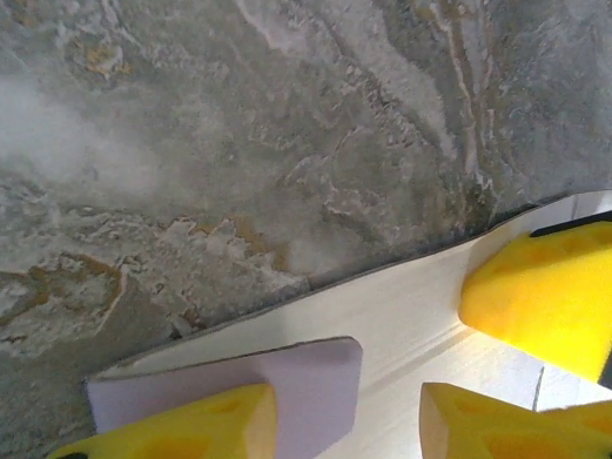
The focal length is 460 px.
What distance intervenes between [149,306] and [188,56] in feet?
0.149

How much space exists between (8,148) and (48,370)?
0.037 meters

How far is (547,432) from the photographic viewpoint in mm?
66

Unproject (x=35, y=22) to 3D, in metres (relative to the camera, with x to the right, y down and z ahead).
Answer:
(-0.038, -0.029, 0.067)

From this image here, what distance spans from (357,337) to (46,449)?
7.4cm

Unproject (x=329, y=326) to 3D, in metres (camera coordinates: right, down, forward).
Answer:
(0.006, 0.025, 0.118)

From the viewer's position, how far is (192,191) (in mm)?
87

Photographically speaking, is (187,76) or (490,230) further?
(490,230)

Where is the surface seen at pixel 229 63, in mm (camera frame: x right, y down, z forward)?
(-14, -30, 85)

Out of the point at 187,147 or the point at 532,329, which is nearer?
the point at 187,147

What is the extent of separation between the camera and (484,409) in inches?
2.95

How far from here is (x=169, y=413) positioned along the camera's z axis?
0.256 feet

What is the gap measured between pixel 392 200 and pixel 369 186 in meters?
0.010

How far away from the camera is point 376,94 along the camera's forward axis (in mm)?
109

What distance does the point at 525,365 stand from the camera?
0.677 ft

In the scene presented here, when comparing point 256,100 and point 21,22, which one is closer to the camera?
point 21,22

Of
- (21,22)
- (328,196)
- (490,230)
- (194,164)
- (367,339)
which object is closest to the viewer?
(21,22)

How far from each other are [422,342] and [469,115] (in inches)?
2.83

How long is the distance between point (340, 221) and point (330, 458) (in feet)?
0.235

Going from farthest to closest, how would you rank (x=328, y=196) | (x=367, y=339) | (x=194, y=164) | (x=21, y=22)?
(x=367, y=339)
(x=328, y=196)
(x=194, y=164)
(x=21, y=22)

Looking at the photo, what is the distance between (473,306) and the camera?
14.9 cm

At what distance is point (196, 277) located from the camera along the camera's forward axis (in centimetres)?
9.2

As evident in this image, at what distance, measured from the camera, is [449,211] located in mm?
139
